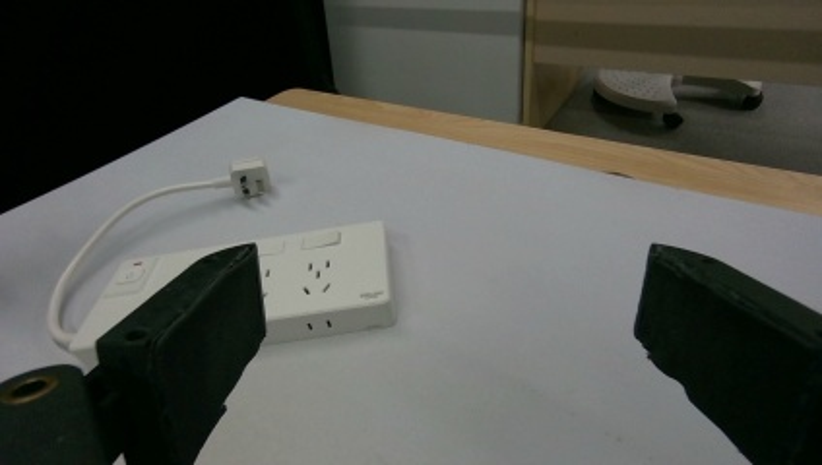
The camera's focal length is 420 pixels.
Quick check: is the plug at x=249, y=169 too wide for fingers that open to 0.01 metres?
yes
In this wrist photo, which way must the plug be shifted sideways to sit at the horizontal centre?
right
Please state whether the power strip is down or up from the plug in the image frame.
down
